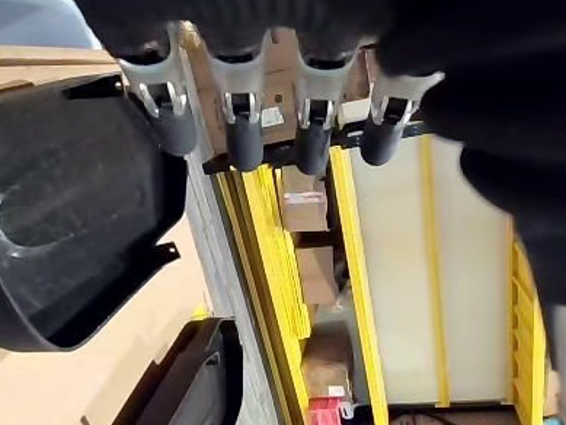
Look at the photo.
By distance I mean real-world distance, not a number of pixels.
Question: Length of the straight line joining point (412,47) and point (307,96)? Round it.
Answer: About 0.09 m

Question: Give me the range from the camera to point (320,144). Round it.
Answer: About 0.17 m

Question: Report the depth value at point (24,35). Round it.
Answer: About 0.41 m

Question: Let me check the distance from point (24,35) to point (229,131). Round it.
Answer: About 0.33 m

